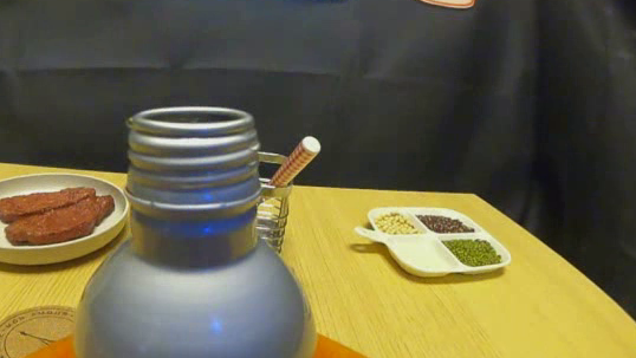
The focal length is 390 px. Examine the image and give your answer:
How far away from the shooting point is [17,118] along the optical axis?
0.53 m

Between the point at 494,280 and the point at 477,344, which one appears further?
the point at 494,280

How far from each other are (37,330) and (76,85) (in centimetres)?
52.0

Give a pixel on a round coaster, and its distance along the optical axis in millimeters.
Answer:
(27, 333), 183 millimeters

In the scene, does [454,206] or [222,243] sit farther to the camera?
[454,206]

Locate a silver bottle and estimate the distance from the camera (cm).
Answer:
(195,327), 7.4 cm

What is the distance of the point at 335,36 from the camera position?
2.152 feet

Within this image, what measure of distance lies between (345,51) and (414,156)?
268mm

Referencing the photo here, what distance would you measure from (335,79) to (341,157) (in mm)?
163

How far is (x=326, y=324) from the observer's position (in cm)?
28.7

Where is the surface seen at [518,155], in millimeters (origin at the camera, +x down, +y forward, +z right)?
(-61, 849, 495)

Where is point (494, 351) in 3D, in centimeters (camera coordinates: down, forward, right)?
(16.1, 27.7, 16.5)

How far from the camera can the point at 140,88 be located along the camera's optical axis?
1.909ft

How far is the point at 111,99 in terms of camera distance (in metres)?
0.57

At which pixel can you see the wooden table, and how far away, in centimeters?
(497, 327), 31.1 centimeters

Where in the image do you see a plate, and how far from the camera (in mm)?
[37, 219], 308 mm

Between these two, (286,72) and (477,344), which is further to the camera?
(286,72)

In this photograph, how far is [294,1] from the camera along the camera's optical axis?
2.031 feet

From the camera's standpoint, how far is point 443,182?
2.645ft

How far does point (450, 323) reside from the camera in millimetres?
312

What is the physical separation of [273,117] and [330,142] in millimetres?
117

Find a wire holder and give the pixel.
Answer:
(274, 208)
